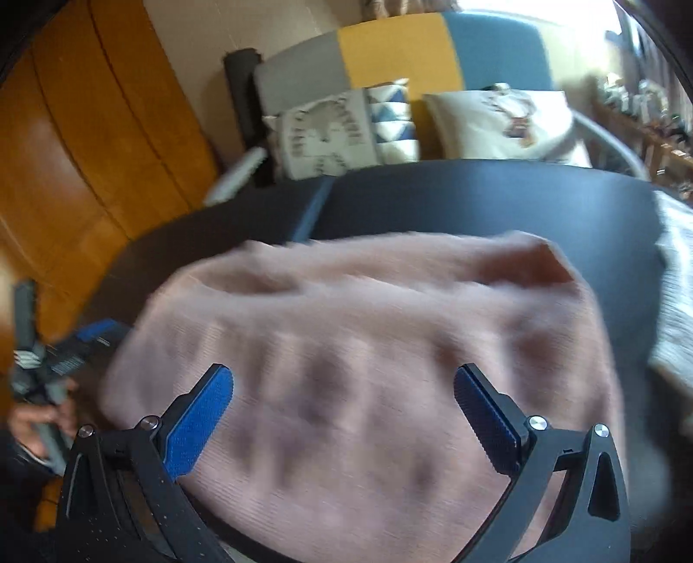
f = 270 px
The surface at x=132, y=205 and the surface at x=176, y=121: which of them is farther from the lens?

The surface at x=176, y=121.

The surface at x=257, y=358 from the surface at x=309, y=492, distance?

About 9.8 centimetres.

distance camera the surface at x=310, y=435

About 13.8 centimetres from the camera.

